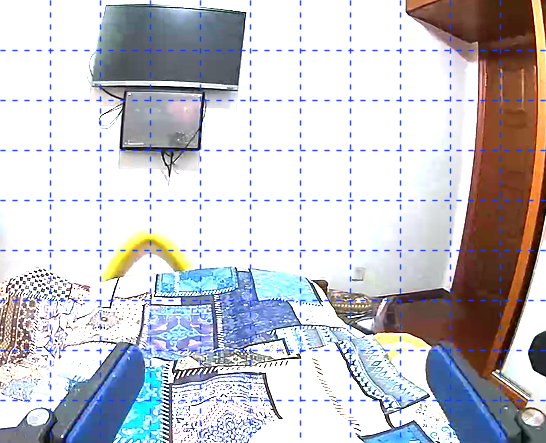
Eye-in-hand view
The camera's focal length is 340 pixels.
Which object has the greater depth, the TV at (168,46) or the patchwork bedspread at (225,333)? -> The TV.
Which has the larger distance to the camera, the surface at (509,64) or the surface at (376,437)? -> The surface at (509,64).
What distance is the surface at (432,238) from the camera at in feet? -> 7.6ft.
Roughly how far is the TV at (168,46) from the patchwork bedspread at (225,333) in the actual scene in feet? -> 4.4ft.
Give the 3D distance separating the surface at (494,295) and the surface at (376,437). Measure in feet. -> 6.6ft.
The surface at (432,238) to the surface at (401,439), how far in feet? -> 7.0ft.
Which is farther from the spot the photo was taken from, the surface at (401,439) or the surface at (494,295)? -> The surface at (494,295).
